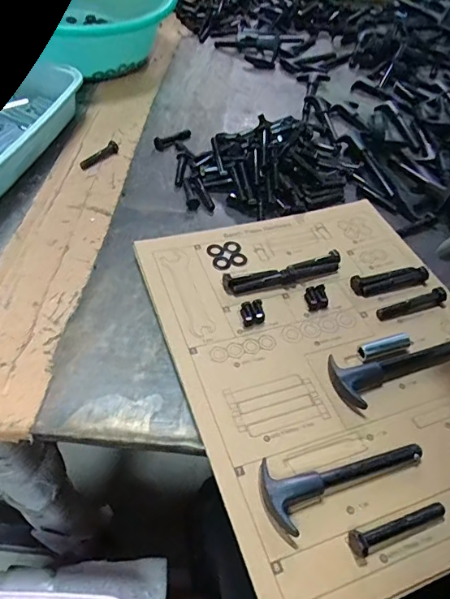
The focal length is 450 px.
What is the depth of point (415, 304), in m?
0.452
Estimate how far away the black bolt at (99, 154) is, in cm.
61.1
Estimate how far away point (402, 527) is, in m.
0.311
